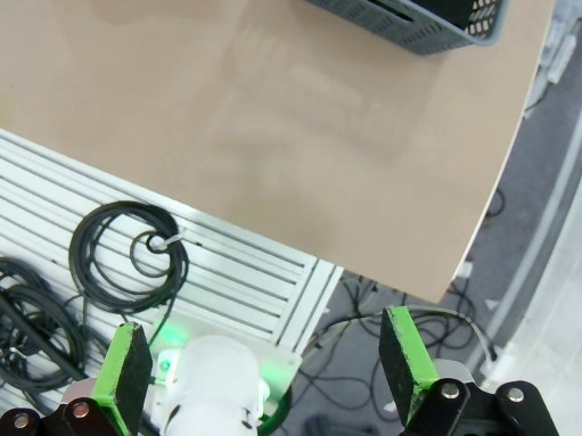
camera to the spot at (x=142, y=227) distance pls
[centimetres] 57.6 centimetres.
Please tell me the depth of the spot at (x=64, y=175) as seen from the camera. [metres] 0.552 metres.
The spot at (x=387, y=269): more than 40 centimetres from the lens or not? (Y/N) Y.
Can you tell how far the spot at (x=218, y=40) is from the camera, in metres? 0.417 metres.
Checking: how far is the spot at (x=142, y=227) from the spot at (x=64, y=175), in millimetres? 146 millimetres.
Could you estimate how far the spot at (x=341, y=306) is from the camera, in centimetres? 148.0 centimetres.
